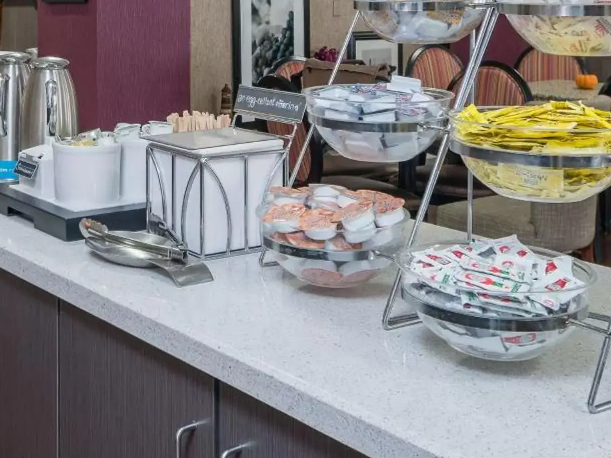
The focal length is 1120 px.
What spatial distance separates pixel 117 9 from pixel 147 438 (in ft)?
17.7

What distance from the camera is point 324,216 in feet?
5.25

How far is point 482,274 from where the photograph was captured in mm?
1378

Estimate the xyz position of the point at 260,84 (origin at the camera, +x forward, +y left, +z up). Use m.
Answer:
(7.02, 0.29, 0.91)

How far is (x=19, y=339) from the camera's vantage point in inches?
73.6

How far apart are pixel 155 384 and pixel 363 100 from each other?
493 mm

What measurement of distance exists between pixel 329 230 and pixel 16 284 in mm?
611

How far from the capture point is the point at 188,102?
7.25 metres

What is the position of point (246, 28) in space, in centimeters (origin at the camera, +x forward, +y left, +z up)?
(799, 42, 143)

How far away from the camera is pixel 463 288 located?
1.32m

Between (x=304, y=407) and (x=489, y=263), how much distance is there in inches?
13.1

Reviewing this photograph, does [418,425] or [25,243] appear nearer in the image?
[418,425]

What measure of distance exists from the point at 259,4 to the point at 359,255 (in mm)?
6683

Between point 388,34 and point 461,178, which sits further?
point 461,178

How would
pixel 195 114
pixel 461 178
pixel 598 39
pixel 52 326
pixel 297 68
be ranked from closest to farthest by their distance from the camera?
1. pixel 598 39
2. pixel 52 326
3. pixel 195 114
4. pixel 461 178
5. pixel 297 68

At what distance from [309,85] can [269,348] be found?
491 cm

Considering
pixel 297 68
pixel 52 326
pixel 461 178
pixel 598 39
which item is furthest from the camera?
pixel 297 68

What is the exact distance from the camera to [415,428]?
3.75ft

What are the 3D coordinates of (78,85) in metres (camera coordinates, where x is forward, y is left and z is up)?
(6.57, 1.35, 0.85)

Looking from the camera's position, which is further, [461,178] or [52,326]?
[461,178]

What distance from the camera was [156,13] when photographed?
22.3 feet

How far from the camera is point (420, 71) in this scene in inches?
249

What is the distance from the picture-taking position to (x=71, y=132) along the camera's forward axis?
2.54 metres
